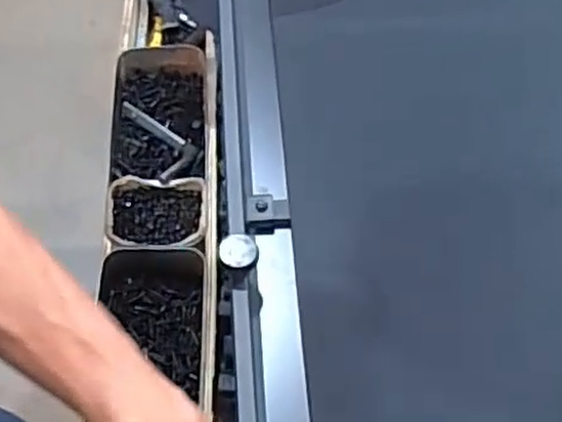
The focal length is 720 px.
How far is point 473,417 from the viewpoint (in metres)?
0.542

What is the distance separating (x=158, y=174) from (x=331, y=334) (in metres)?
0.450

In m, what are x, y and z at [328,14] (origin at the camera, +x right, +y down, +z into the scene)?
(0.044, -0.191, 0.727)

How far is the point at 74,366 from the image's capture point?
1.359 feet

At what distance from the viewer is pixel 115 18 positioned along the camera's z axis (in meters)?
2.084

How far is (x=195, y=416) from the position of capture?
1.464ft

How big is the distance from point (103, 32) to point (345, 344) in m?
1.757

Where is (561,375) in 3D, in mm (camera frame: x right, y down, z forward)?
(203, 121, 537)

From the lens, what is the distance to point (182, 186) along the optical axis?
0.920 meters

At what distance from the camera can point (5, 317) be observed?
407 millimetres

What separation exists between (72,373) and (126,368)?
0.108ft

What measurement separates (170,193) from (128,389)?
52.3 centimetres

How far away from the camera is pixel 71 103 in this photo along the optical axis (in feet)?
7.184

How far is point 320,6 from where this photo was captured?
0.739 meters

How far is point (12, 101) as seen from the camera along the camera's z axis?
86.06 inches

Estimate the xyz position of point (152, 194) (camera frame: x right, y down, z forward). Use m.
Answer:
(-0.170, -0.021, 0.932)
